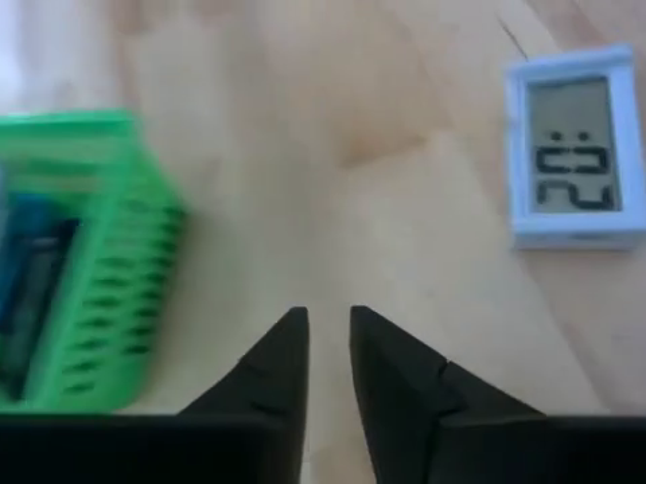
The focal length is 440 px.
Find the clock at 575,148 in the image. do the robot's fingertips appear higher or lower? lower
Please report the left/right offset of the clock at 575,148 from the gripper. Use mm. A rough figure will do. right 75
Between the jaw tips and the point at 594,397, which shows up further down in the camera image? the point at 594,397
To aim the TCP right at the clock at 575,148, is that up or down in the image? up
